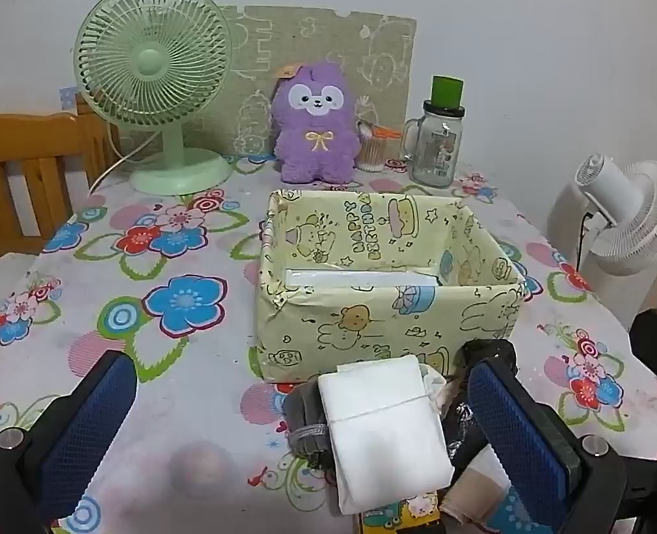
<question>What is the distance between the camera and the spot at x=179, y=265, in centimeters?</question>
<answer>Depth: 43.3 centimeters.</answer>
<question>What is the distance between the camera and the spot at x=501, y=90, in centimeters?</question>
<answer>Depth: 72.9 centimeters.</answer>
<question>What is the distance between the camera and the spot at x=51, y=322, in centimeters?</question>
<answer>Depth: 33.0 centimeters.</answer>
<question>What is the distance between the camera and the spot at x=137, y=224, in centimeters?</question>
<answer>Depth: 49.9 centimeters.</answer>
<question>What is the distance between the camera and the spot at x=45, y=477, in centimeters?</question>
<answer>Depth: 5.6 centimeters.</answer>
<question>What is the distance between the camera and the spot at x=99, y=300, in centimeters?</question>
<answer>Depth: 36.7 centimeters.</answer>
